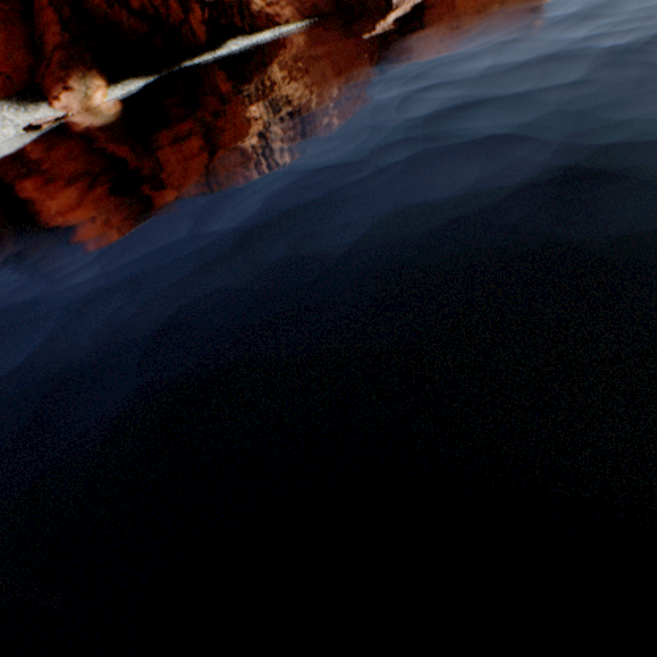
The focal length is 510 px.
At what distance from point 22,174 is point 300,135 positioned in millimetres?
15982

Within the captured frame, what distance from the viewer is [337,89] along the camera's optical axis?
24.1 meters

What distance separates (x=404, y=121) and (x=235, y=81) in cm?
1646

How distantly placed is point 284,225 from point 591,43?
14.7 meters

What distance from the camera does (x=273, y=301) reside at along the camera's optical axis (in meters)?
11.9

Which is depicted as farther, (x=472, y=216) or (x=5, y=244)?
(x=5, y=244)

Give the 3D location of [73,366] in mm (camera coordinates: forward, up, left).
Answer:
(11965, -916, 5906)

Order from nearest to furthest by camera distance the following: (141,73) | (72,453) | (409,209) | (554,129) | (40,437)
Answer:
(72,453)
(40,437)
(409,209)
(554,129)
(141,73)

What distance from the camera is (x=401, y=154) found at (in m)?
16.5

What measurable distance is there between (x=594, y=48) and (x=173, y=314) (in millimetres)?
18338

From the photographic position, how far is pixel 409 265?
1156cm

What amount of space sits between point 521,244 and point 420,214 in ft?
10.0

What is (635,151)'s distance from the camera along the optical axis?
12764 millimetres

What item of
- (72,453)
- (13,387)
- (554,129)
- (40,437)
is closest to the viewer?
(72,453)

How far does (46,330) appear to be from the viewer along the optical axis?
44.9ft

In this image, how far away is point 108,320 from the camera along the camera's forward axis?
43.4ft

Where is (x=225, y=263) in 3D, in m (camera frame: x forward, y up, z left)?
(13.96, 1.71, 2.76)

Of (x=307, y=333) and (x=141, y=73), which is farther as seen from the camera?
(x=141, y=73)

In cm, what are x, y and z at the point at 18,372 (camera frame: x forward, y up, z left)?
(1238, -110, 742)

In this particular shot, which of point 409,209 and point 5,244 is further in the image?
point 5,244

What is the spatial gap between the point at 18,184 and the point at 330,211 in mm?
19297

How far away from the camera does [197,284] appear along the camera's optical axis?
44.2 feet

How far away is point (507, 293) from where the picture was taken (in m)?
9.90
